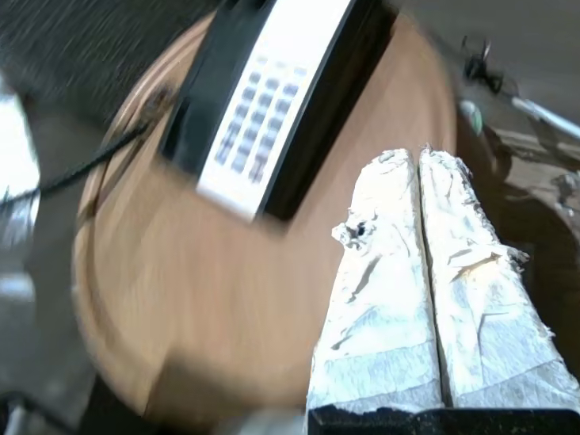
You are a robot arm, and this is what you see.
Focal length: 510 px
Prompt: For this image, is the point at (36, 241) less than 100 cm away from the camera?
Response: yes

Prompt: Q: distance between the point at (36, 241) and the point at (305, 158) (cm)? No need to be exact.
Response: around 49 cm

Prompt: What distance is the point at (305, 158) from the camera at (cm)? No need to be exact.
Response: around 41 cm

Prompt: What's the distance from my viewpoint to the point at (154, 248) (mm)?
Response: around 512 mm

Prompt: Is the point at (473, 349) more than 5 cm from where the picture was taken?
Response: yes

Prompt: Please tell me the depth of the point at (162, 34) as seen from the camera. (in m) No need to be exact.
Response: around 0.76 m

